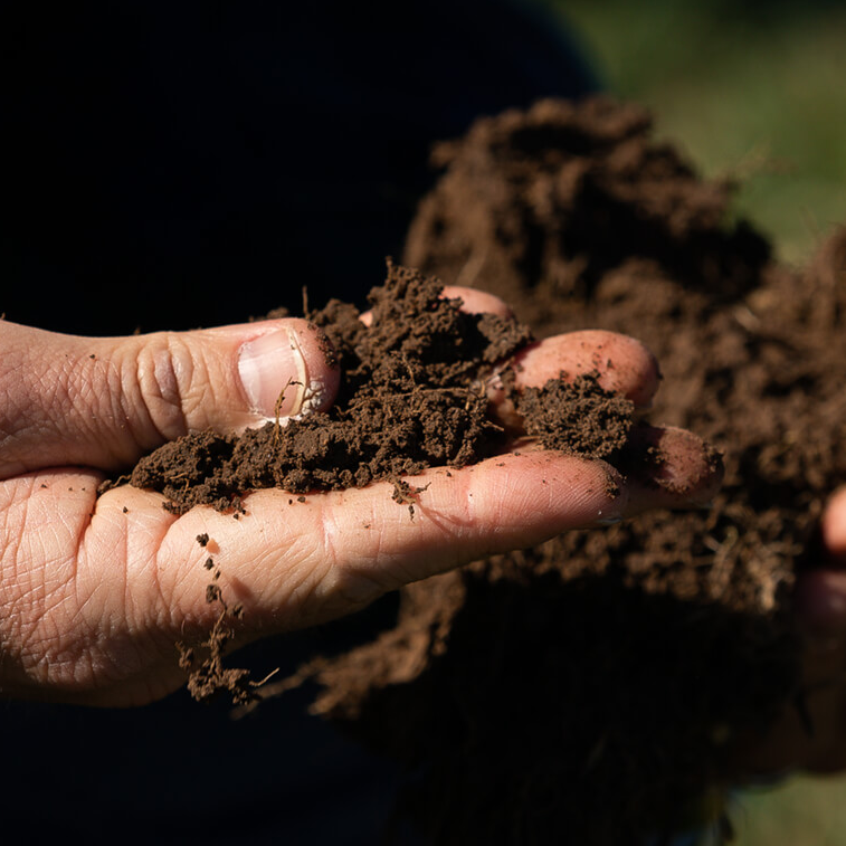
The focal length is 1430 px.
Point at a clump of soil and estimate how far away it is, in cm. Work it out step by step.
Pixel: (383, 430)
Opposite edges: (173, 511), (593, 377)
Size in pixels = sqrt((593 - 173)**2 + (511 - 377)**2) = 441 px
Physical size ~ 7.3 cm
Distance = focal length * physical size / size in pixels = 1430 * 7.3 / 441 = 23.7 cm
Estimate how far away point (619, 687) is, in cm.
28.9
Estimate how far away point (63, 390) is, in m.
0.225
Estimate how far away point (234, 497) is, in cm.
23.0
